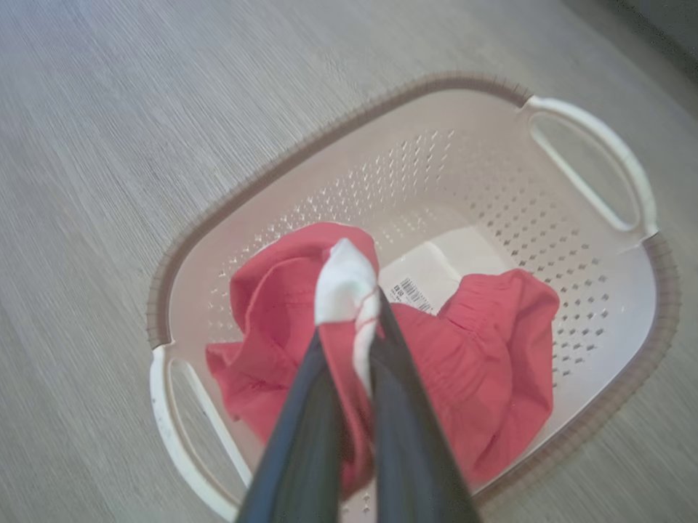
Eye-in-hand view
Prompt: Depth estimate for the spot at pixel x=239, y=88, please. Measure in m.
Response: 0.444 meters.

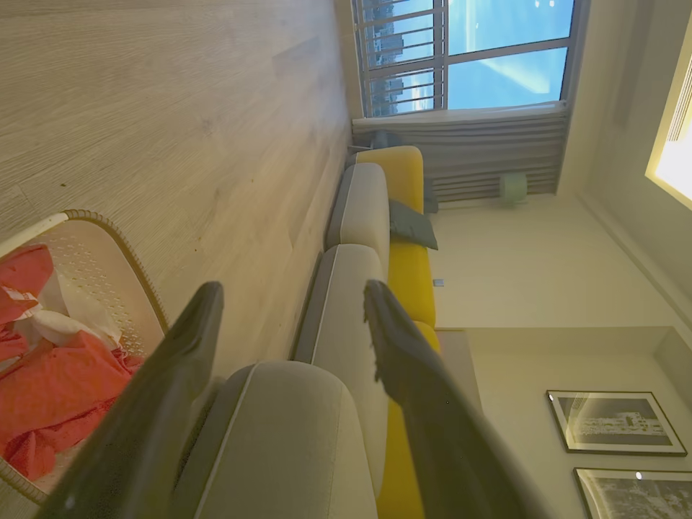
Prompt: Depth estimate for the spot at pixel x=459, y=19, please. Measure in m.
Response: 3.665 meters.

